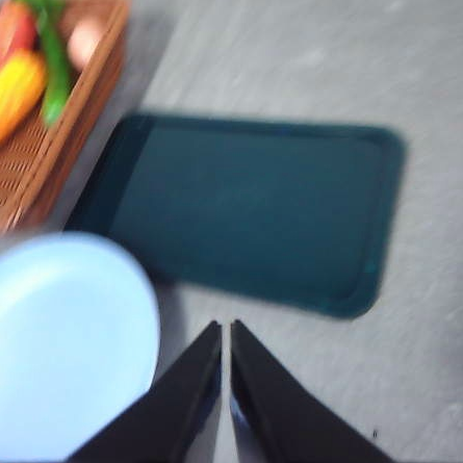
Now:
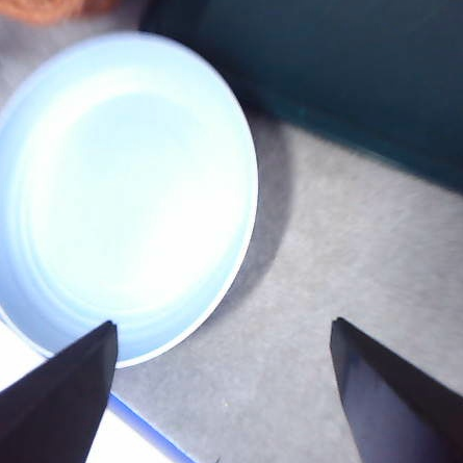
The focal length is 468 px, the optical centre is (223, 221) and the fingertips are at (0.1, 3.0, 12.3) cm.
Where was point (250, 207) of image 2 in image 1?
[153, 347]
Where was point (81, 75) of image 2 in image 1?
[16, 269]
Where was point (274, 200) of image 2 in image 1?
[171, 338]
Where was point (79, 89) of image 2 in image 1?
[13, 281]
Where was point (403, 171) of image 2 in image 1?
[258, 302]
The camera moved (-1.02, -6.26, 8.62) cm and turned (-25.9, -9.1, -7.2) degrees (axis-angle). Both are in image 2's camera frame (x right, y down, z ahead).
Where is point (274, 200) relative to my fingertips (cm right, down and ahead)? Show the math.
In image 1: (171, 338)
Lens distortion: small
Without the rotation = (171, 338) rotated by (25.9, 9.1, 7.2) degrees = (246, 120)
Shift in y = 120 − 200 = -80 px
Pixels from centre = 120 − 221 = -101 px
Depth = (focal length × move down − pixels from centre × move ahead) / shift = (468 × (-6.26) − (-101) × 8.62) / (-80) = (-2929.68 − (-870.62)) / (-80) = -2059.06 / (-80) = 25.7 cm
Right of the camera = (x − centre x) × depth / focal length = (274 − 223) × 25.7 / 468 = 2.8 cm
Down from the camera = (y − centre y) × depth / focal length = (200 − 221) × 25.7 / 468 = -1.2 cm
Offset = (right, down, depth) − fingertips = (2.8, -1.2, 25.7) − (0.1, 3.0, 12.3) = (2.7, -4.2, 13.4) cm
If I closed now, would that point be between the fingertips? no
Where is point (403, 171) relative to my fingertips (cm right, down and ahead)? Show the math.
In image 1: (258, 302)
Lens distortion: small
Without the rotation = (258, 302) rotated by (25.9, 9.1, 7.2) degrees = (340, 95)
Shift in y = 95 − 171 = -76 px
Pixels from centre = 95 − 221 = -126 px
Depth = (focal length × move down − pixels from centre × move ahead) / shift = (468 × (-6.26) − (-126) × 8.62) / (-76) = (-2929.68 − (-1086.12)) / (-76) = -1843.56 / (-76) = 24.3 cm
Right of the camera = (x − centre x) × depth / focal length = (403 − 223) × 24.3 / 468 = 9.3 cm
Down from the camera = (y − centre y) × depth / focal length = (171 − 221) × 24.3 / 468 = -2.6 cm
Offset = (right, down, depth) − fingertips = (9.3, -2.6, 24.3) − (0.1, 3.0, 12.3) = (9.2, -5.6, 12.0) cm
If I closed now, would that point be between the fingertips? no
